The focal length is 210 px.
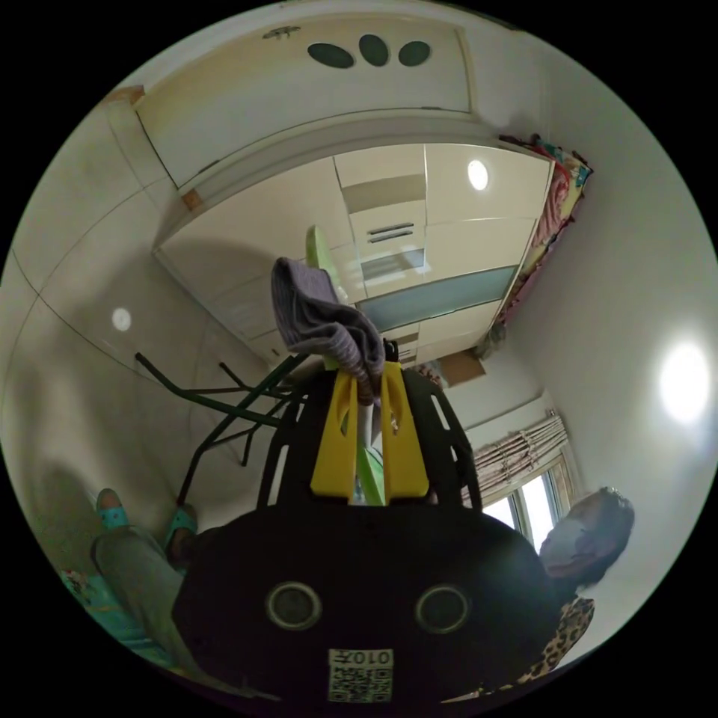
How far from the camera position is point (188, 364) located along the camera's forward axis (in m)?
1.01

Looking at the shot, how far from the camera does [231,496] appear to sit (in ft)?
3.45

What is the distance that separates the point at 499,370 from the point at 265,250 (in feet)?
11.87

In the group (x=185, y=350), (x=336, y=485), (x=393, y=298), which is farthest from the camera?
(x=393, y=298)

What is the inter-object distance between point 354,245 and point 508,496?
4126 millimetres

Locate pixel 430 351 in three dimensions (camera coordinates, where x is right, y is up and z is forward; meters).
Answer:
(0.976, 0.204, 2.947)

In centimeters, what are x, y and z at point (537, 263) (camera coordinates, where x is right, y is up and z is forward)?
(187.6, 109.1, 162.6)

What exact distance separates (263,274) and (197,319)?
59.1cm

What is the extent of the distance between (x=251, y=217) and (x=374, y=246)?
0.78 metres

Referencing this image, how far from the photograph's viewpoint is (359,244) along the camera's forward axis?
1.22 metres

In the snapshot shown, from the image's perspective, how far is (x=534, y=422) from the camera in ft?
8.51

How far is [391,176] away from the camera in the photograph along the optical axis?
82.1cm

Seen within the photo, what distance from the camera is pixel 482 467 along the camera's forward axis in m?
2.53

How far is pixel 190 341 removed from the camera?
3.494ft

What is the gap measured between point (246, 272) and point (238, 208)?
1.330 ft

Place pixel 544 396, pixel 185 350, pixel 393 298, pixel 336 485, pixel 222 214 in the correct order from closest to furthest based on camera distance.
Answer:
pixel 336 485
pixel 222 214
pixel 185 350
pixel 393 298
pixel 544 396

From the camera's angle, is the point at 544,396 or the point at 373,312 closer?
the point at 373,312

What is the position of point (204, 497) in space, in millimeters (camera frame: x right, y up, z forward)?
(-910, -760, 849)

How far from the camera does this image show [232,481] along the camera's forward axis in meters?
1.13

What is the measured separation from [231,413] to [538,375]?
396.5cm

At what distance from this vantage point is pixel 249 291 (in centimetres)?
119.7

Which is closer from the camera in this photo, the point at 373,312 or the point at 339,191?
the point at 339,191

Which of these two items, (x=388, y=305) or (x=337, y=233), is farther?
(x=388, y=305)
